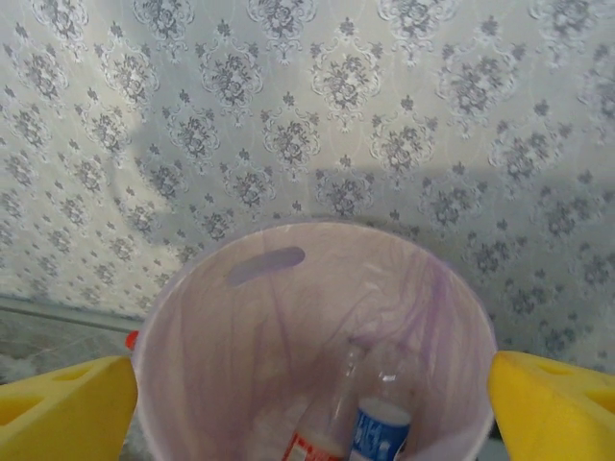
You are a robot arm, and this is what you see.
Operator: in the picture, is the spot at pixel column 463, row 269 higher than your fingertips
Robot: Yes.
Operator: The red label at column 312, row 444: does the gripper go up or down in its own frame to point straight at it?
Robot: Down.
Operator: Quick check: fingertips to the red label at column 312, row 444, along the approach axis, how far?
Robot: 19.6 centimeters forward.
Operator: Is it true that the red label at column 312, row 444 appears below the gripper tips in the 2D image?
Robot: Yes.
